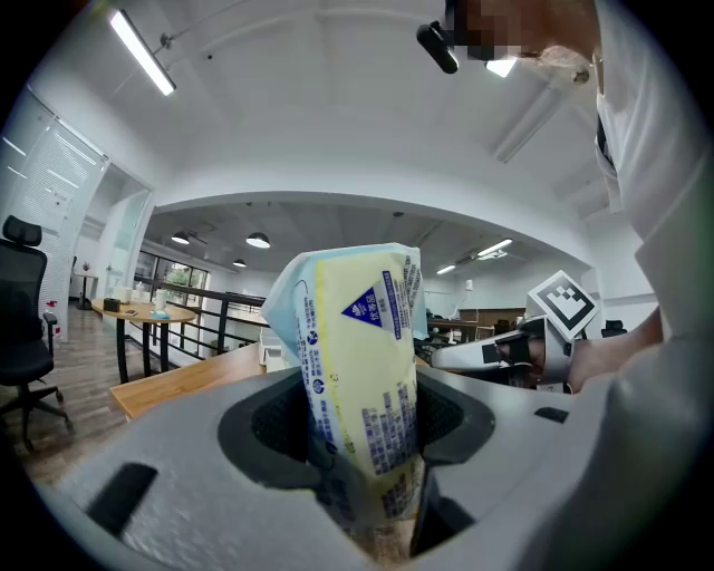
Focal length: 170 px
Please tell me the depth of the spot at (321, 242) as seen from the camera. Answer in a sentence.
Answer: The depth is 20.4 feet.
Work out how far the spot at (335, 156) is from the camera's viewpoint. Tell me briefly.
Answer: About 5.5 feet from the camera.
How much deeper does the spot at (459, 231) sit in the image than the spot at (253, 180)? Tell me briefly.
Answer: 8.7 feet farther.
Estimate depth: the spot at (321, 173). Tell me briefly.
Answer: Approximately 5.4 feet.
